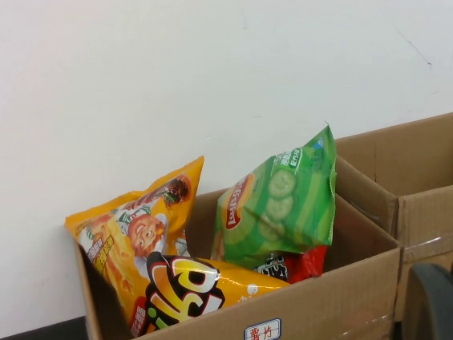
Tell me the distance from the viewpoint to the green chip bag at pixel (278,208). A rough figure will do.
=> 0.45 m.
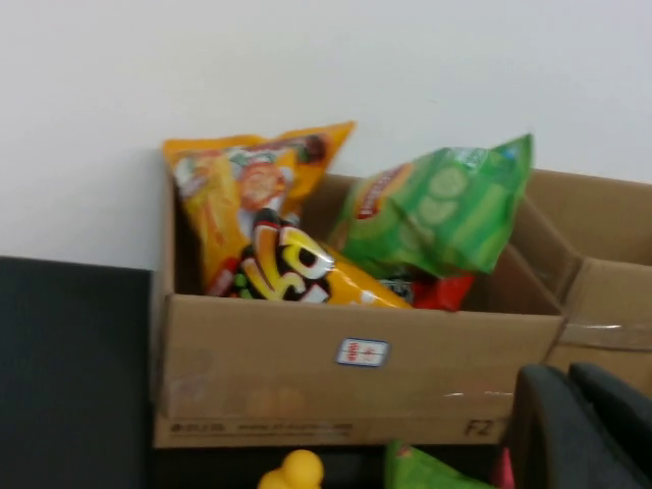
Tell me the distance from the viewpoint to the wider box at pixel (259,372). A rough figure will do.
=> 0.45 m.
